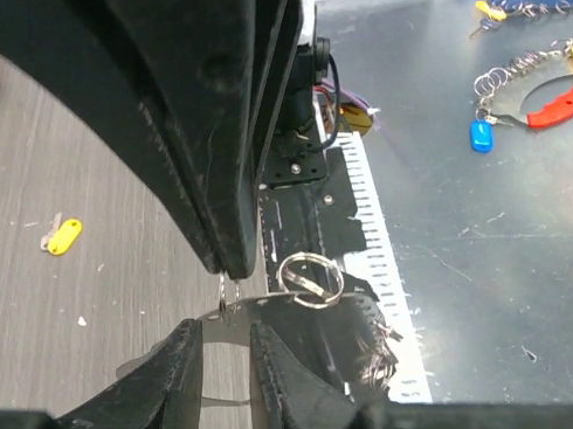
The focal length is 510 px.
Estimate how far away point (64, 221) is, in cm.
58.4
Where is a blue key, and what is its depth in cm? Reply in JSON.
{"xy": [481, 130], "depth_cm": 57.5}
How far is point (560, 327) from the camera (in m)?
0.45
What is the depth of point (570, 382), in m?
0.42
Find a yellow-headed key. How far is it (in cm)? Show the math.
Position in the image: (61, 241)
Endpoints: (52, 253), (77, 220)
Span in pixels = √((77 - 52)² + (253 - 220)²) = 41 px
Actual span ≈ 4.7 cm
Depth = focal length · actual span / span in pixels = 510 · 4.7 / 41 = 58.5 cm
